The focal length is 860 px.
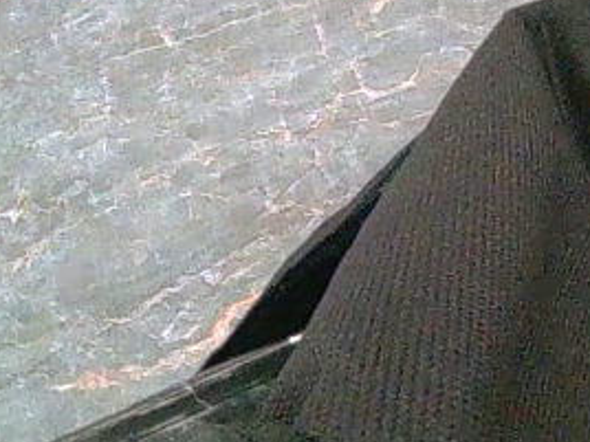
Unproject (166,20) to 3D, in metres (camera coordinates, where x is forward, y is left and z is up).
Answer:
(0.553, 0.077, 0.123)

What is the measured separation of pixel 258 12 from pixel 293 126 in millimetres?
86

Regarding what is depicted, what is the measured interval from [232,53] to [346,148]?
0.105 meters

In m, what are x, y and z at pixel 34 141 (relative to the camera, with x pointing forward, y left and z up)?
(0.559, 0.155, 0.048)

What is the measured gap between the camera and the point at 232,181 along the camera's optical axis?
19.10 inches

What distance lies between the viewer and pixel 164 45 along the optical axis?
0.545m

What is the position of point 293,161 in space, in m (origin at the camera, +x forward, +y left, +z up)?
(0.473, -0.001, 0.032)

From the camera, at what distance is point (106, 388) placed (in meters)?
0.469

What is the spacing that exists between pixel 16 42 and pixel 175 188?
7.06 inches

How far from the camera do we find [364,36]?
1.590 ft

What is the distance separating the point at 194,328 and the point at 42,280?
0.347 ft

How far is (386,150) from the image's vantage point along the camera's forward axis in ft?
1.478

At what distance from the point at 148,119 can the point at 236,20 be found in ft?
0.257

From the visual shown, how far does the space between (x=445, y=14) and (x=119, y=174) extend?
0.208 meters

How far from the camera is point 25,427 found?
0.481 m

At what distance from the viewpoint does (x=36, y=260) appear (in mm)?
522

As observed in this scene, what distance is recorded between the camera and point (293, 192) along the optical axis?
0.466m

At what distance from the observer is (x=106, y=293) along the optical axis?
0.492 m
